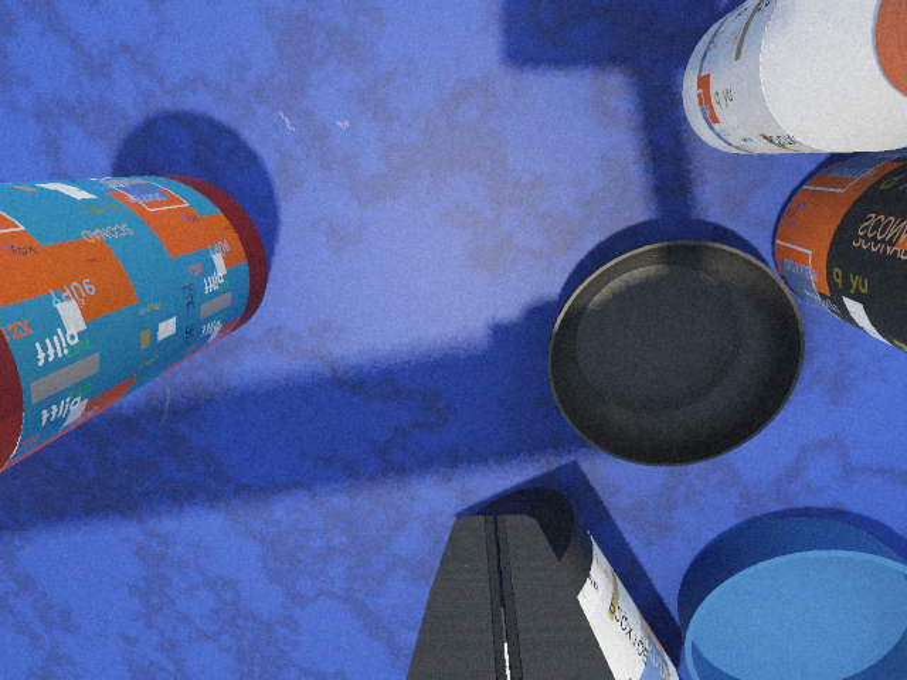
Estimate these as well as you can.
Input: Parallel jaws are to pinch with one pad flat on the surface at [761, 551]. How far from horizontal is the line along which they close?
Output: 7°.
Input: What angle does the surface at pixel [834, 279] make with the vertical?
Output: 0°.
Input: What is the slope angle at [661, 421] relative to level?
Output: 40°.
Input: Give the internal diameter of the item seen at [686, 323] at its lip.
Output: 80 mm.
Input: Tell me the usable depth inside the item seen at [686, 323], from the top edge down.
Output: 20 mm.
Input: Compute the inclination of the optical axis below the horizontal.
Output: 69°.
